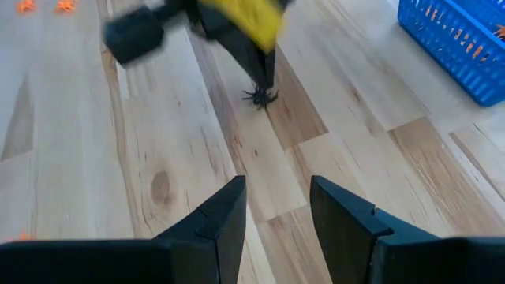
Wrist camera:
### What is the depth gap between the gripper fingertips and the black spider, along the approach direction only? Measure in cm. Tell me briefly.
Roughly 15.1cm.

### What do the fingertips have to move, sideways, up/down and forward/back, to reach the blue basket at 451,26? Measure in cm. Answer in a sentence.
Go 15.0cm right, 7.1cm up and 13.4cm forward.

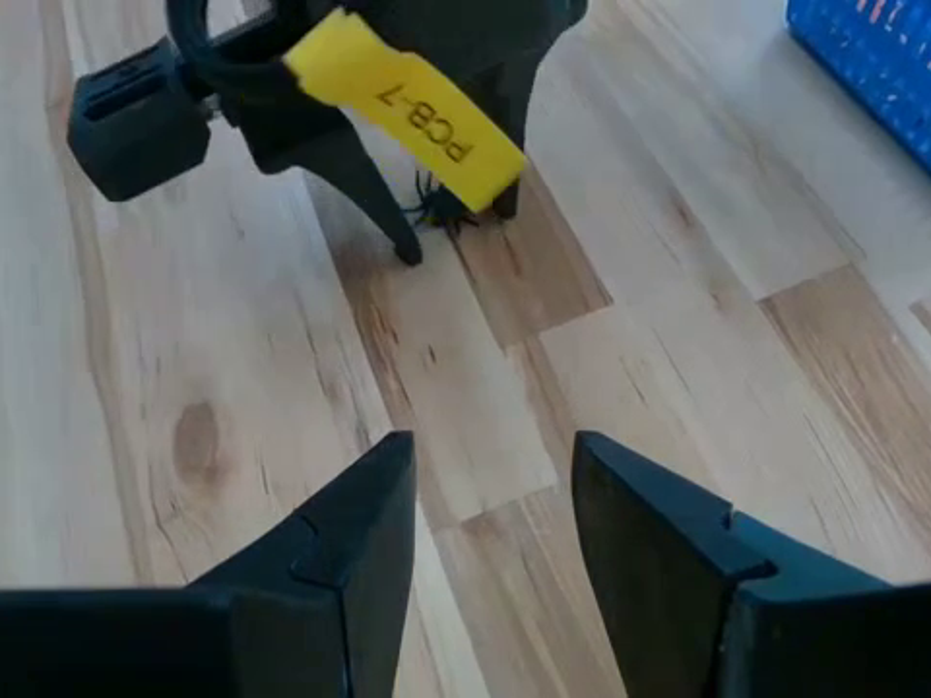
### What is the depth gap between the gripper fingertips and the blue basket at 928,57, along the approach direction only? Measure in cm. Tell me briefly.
Roughly 13.2cm.

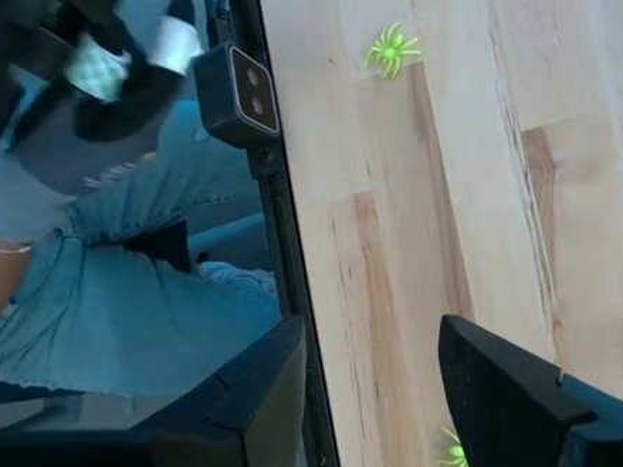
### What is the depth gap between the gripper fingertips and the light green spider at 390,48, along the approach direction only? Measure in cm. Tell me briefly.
Roughly 20.9cm.

